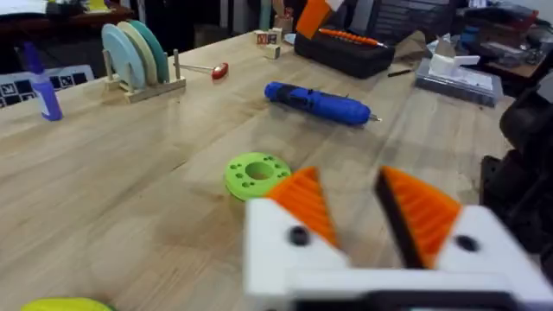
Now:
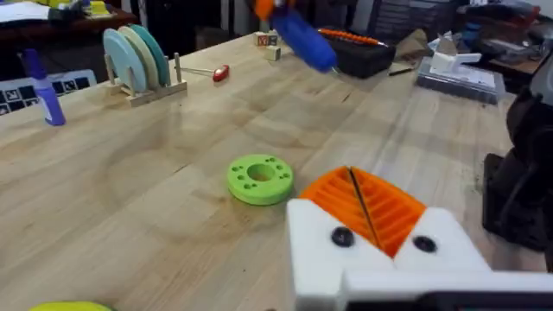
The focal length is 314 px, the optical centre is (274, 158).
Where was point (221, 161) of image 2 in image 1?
[219, 158]
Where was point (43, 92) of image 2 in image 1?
[40, 86]
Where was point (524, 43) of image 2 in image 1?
[522, 47]
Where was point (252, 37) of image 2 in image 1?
[252, 35]
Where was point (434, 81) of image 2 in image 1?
[432, 83]
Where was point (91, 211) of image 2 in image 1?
[87, 207]
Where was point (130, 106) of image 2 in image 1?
[128, 102]
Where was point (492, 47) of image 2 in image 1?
[490, 50]
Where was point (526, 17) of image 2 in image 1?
[524, 21]
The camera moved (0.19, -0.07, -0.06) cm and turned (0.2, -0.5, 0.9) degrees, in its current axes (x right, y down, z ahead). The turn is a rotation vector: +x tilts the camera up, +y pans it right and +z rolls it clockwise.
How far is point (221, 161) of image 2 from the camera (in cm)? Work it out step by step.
Same point in image 1: (219, 158)
Lens distortion: small
With the camera's turn undone = (219, 158) rotated by (-0.2, 0.5, -0.9) degrees = (222, 160)
Disparity in x = 222 - 221 = 1 px, too small to triangulate
Depth ≈ 46.5 cm
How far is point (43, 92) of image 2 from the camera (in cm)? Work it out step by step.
Same point in image 1: (40, 86)
Lens distortion: small
With the camera's turn undone = (40, 86) rotated by (-0.2, 0.5, -0.9) degrees = (43, 91)
Disparity in y = 91 - 92 = -1 px, too small to triangulate
Depth ≈ 47.2 cm
